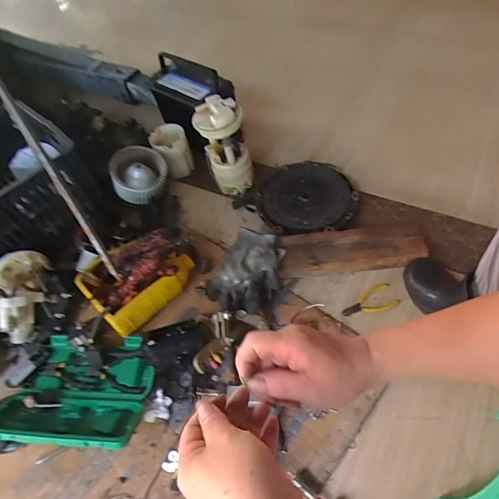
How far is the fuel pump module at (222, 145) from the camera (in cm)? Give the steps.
Edges: (208, 96), (244, 193)
Actual span parallel to the image plane ≈ 26.9 cm
Span in pixels = √((244 - 208)² + (193 - 96)²) = 103 px
Focal length ≈ 370 px
Depth = focal length · actual span / span in pixels = 370 · 26.9 / 103 = 96.6 cm
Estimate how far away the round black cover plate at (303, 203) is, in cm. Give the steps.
Edges: (233, 207), (358, 192)
Actual span parallel to the image plane ≈ 32.8 cm
Span in pixels = √((358 - 233)² + (207 - 192)²) = 126 px
Depth = focal length · actual span / span in pixels = 370 · 32.8 / 126 = 96.3 cm
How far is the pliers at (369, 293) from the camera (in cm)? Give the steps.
Edges: (341, 312), (400, 300)
Actual span parallel to the image plane ≈ 13.0 cm
Span in pixels = √((400 - 341)² + (312 - 300)²) = 60 px
Depth = focal length · actual span / span in pixels = 370 · 13.0 / 60 = 80.2 cm
